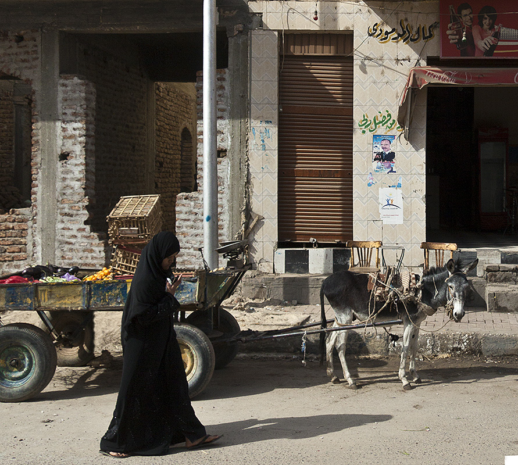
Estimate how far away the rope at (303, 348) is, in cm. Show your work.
Endpoints: (304, 330), (303, 366)
True size ≈ 36.0 cm
Apparent size = √((304 − 303)² + (366 − 330)²) = 36 px
Focal length ≈ 640 px
Depth = focal length × true size / apparent size = 640 × 36.0 / 36 = 640.0 cm
